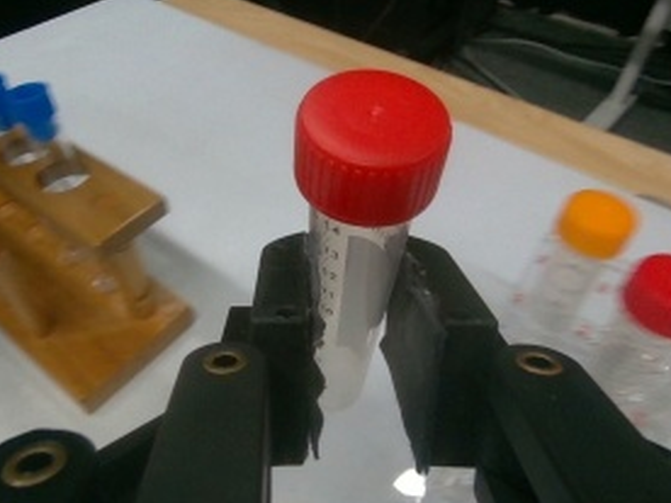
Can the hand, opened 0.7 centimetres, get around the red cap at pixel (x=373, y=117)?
no
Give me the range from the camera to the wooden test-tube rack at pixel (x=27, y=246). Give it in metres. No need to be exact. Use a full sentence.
The distance between the lens and the wooden test-tube rack at pixel (x=27, y=246) is 0.29 metres.
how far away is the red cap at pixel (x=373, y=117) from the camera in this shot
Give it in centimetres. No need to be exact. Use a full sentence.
The range from the camera to the red cap at pixel (x=373, y=117) is 6 centimetres.
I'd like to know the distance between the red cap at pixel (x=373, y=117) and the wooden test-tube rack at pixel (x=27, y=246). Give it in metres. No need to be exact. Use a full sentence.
The 3D distance between the red cap at pixel (x=373, y=117) and the wooden test-tube rack at pixel (x=27, y=246) comes to 0.28 metres.
